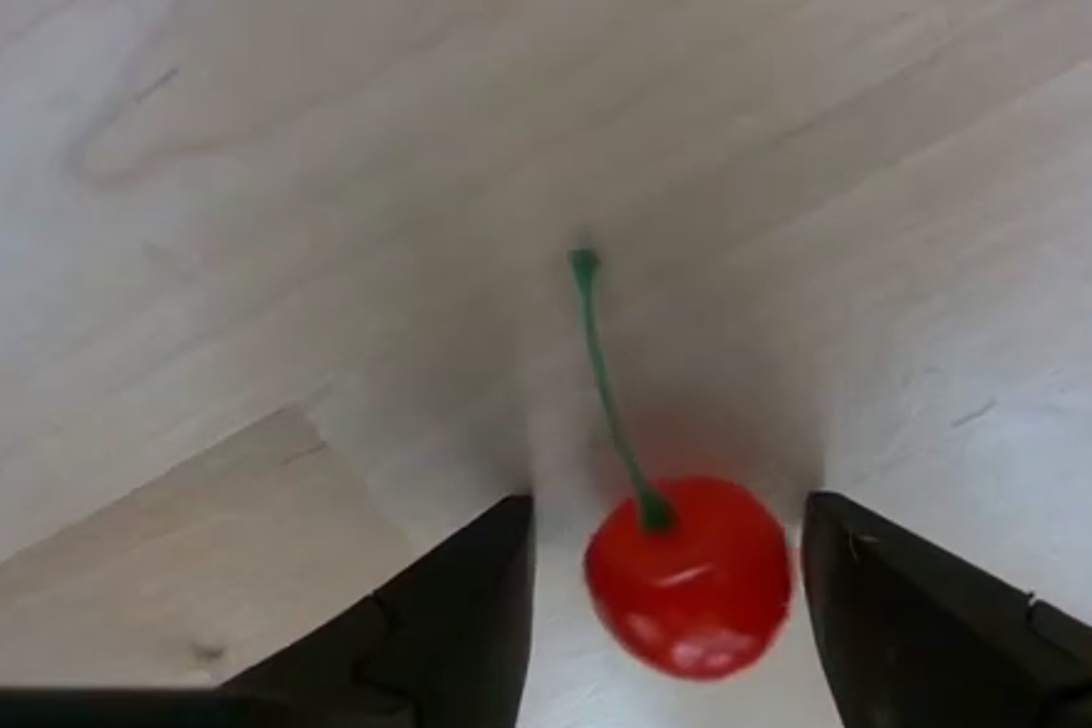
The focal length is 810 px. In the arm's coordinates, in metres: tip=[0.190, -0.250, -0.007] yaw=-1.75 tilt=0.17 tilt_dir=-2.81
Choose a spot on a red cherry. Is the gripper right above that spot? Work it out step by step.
Red cherry: at (684, 583)
Spot straight below the gripper: (648, 528)
Offset right in the image: about 0.001 m
Offset up in the image: about 0.007 m, after correcting for the viewing angle (in raw pixels, the point is below the landing spot)
Image right, in the arm's axes = (cos(yaw), sin(yaw)) = (cos(-1.75), sin(-1.75)) = (-0.178, -0.984)
Image up, in the arm's axes = (-sin(yaw), cos(yaw)) = (0.984, -0.178)
Move = offset right * image right + offset up * image up = 0.001 * (-0.178, -0.984) + 0.007 * (0.984, -0.178) = (0.007, -0.002) m
New position = tip + move = (0.190, -0.250) + (0.007, -0.002) = (0.197, -0.252) m
Length of the move = sqrt(0.007^2 + (-0.002)^2) = 0.007 m
Lined up (within 0.02 m)? 0.007 < 0.02, so yes
